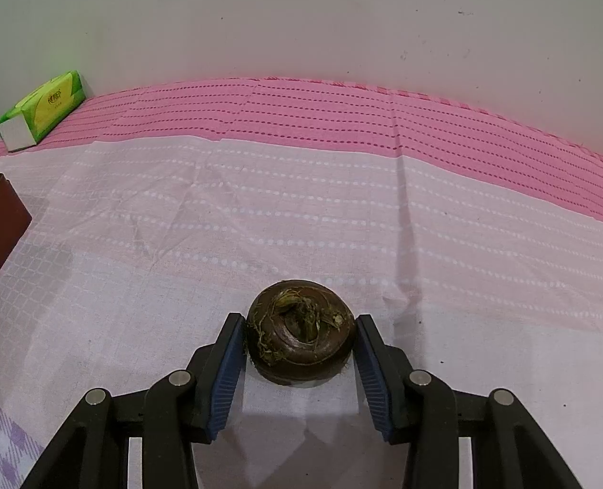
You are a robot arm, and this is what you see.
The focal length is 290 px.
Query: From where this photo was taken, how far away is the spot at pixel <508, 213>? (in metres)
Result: 0.178 metres from the camera.
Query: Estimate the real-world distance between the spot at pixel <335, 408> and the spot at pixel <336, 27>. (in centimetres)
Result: About 34.3 centimetres apart.
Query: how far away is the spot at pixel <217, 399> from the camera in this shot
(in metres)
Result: Maybe 0.072 metres.
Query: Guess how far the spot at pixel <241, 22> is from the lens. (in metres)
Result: Approximately 0.263 metres.
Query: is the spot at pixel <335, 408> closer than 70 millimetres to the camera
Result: no
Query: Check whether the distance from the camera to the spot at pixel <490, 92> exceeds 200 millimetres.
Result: yes
